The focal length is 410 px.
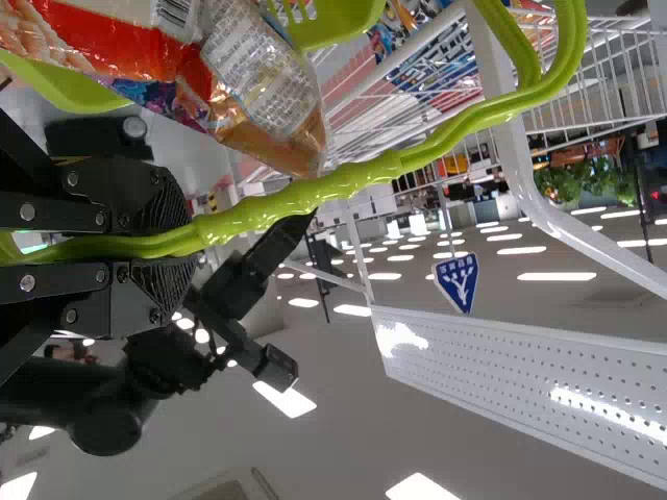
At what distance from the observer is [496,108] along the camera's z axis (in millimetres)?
164

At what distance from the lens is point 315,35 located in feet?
1.135

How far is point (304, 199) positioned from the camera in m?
0.160

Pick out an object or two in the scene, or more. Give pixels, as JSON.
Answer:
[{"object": "hanging blue sign", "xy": [456, 281]}]

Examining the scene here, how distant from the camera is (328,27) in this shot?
0.343m

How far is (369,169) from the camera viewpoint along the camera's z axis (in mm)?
158

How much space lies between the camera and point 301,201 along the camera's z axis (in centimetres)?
16.0

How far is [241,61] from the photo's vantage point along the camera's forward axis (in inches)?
7.94

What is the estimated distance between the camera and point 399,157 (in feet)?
0.532

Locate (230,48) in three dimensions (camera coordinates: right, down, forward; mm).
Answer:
(-50, -97, 200)
